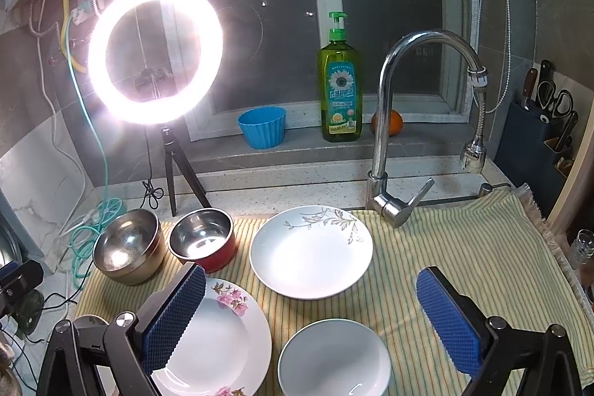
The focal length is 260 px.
how far between the green soap bottle at (340, 89) and the small plain white dish at (335, 367)
[inches] Just the number.
=> 18.3
how far between the blue cup at (262, 127) and the leaf sprig at (350, 223)
[inches] Just the number.
=> 10.6
Camera-wise, the green soap bottle or the tap, which is closer?
=> tap
What's the distance to the small plain white dish from the camera position (inches)? Just the number.
=> 9.0
How wide does the hand have to open to take the blue cup (inches)? Just the number.
=> 3.7
Please tell me the depth of the blue cup as seen from the camera. [inches] Just the number.
=> 20.3
